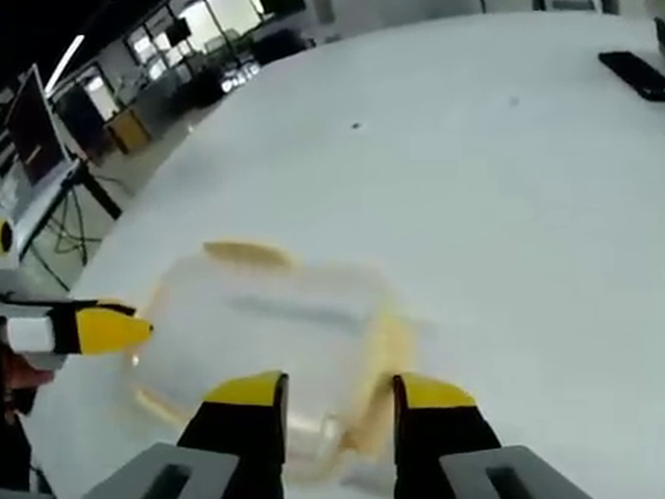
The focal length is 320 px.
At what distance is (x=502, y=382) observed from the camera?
154 millimetres

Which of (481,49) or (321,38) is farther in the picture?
(321,38)

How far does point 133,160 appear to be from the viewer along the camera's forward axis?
12.557 feet

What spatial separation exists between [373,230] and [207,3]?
5633 millimetres

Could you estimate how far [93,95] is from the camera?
3755 millimetres

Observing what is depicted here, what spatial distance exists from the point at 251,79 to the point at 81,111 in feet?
16.183

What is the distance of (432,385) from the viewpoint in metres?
0.097

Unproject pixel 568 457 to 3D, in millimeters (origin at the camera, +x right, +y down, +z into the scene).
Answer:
(123, 111, 108)

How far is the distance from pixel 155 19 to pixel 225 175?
5734 mm

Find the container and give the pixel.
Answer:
(270, 330)

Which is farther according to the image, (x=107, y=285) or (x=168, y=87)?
(x=168, y=87)

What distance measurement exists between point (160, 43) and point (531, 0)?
526.3 centimetres

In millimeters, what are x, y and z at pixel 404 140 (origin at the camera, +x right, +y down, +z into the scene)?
(80, -121, 339)

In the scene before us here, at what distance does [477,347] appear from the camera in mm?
174

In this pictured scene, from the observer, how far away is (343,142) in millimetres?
385

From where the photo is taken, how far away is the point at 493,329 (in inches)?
6.94

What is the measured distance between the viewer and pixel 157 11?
3.702 meters

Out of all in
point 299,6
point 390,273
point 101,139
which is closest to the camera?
point 390,273
